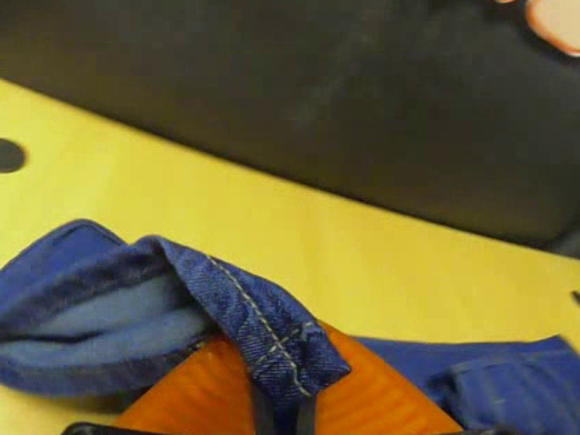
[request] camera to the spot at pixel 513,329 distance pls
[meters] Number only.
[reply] 0.46
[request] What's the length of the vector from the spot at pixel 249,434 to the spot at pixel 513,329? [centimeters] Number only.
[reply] 47
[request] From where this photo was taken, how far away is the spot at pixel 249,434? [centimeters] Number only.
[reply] 9
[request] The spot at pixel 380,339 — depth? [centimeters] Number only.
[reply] 37
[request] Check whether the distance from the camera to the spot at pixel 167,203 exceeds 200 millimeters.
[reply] Yep.
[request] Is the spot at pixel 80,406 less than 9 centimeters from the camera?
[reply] Nope.
